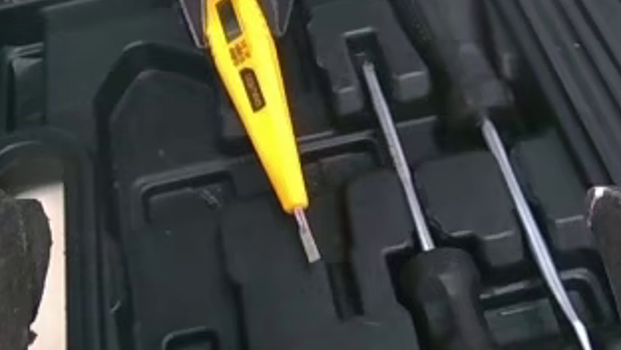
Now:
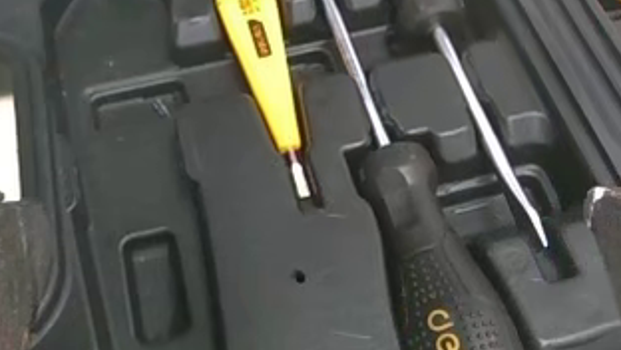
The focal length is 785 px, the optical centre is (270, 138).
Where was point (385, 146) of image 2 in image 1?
[428, 250]
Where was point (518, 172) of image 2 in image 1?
[566, 276]
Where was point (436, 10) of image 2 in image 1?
[484, 105]
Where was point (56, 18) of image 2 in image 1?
[111, 108]
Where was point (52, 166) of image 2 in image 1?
[99, 264]
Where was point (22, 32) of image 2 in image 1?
[77, 125]
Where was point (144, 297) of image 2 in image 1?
out of view
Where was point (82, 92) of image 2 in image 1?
[134, 183]
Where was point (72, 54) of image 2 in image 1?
[124, 145]
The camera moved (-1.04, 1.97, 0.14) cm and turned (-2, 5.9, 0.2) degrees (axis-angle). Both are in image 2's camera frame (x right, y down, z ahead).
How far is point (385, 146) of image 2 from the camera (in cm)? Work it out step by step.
Same point in image 1: (428, 250)
Lens distortion: small
Without the rotation = (428, 250) rotated by (2, -5.9, -0.2) degrees = (345, 220)
Parallax in y = 220 - 146 = 74 px
Pixels from centre = 220 - 138 = 82 px
Depth = (focal length * move down - pixels from centre * move ahead) / parallax = (785 * 1.97 - 82 * 0.14) / 74 = (1546.45 - 11.48) / 74 = 1534.97 / 74 = 20.7 cm
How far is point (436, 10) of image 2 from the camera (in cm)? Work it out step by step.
Same point in image 1: (484, 105)
Lens distortion: small
Without the rotation = (484, 105) rotated by (2, -5.9, -0.2) degrees = (399, 78)
Parallax in y = 78 - 10 = 68 px
Pixels from centre = 78 - 138 = -60 px
Depth = (focal length * move down - pixels from centre * move ahead) / parallax = (785 * 1.97 - (-60) * 0.14) / 68 = (1546.45 - (-8.4)) / 68 = 1554.85 / 68 = 22.9 cm
